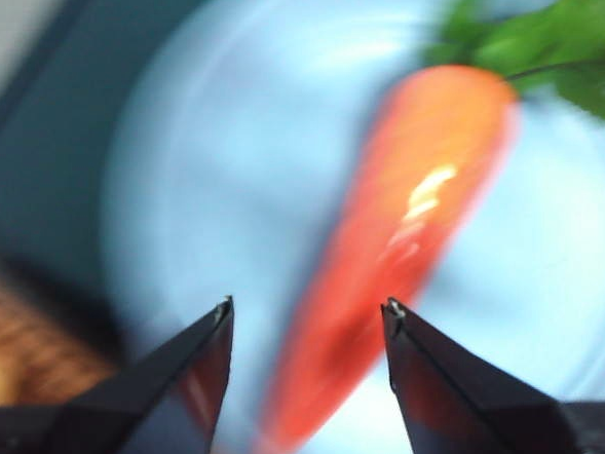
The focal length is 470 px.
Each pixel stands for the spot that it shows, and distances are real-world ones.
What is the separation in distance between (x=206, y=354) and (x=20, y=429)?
5.2 centimetres

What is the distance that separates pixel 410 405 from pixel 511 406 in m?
0.040

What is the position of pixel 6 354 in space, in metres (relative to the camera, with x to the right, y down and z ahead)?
(-0.141, 0.061, 0.226)

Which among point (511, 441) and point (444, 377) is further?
point (444, 377)

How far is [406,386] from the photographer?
0.366ft

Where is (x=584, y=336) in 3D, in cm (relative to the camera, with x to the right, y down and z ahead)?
(12.4, 4.8, 20.5)

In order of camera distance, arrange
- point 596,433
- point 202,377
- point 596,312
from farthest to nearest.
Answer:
1. point 596,312
2. point 202,377
3. point 596,433

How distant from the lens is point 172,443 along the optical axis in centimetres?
8.8

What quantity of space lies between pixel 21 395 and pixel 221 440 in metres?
0.109

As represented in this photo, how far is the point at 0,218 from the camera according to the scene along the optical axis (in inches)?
9.76

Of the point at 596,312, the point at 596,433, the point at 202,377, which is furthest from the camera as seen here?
the point at 596,312

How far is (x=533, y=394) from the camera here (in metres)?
0.081

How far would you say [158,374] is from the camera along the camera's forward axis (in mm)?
90

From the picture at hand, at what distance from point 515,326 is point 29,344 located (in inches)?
8.61

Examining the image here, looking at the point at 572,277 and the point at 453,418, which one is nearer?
the point at 453,418

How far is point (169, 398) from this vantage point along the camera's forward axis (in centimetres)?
8.6

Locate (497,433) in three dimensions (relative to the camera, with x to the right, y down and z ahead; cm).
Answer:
(3.0, 3.1, 7.1)

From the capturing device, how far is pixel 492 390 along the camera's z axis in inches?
3.25

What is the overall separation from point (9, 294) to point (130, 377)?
172 mm

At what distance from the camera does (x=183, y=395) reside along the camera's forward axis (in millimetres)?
92

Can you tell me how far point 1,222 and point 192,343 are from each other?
0.198m

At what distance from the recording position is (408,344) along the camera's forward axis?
108mm

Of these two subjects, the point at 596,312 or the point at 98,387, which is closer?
the point at 98,387
